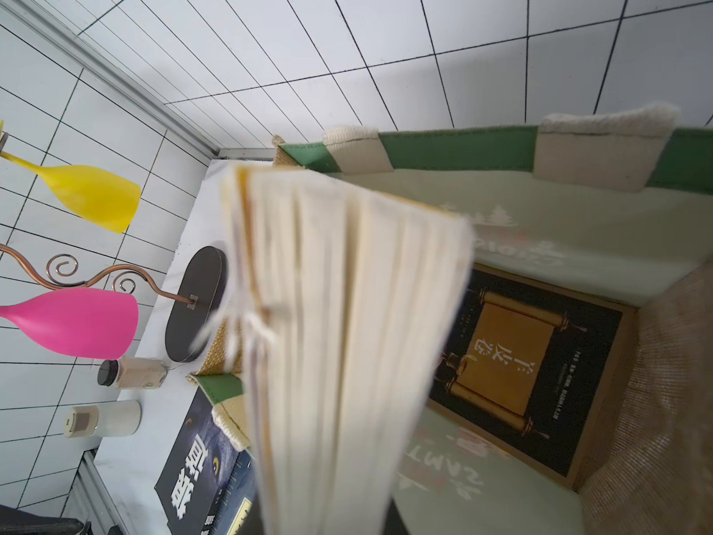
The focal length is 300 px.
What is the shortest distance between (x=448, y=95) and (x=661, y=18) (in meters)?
0.161

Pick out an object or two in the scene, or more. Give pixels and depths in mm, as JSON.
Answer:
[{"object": "tan-and-black book", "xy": [522, 365], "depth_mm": 289}]

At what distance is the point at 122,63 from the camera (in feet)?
1.659

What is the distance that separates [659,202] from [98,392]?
36.00 inches

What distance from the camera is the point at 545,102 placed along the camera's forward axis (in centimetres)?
32.5

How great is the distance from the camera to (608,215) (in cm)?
16.5

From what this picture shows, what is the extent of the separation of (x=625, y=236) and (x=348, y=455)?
190mm

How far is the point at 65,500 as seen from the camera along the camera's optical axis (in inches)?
23.70

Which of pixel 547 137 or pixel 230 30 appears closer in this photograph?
pixel 547 137

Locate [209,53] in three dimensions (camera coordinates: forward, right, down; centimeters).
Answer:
(41.0, -21.5, -28.9)

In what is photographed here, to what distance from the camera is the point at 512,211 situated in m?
0.194

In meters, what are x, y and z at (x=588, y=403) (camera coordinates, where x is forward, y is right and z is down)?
(0.264, 0.184, 0.102)

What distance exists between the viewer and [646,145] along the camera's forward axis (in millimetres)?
120

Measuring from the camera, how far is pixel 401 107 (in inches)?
15.40

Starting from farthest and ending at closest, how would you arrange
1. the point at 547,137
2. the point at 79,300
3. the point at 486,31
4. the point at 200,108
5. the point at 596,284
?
1. the point at 200,108
2. the point at 79,300
3. the point at 486,31
4. the point at 596,284
5. the point at 547,137

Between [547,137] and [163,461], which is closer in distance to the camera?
[547,137]

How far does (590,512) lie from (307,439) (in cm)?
26.4

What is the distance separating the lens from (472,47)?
0.293 m
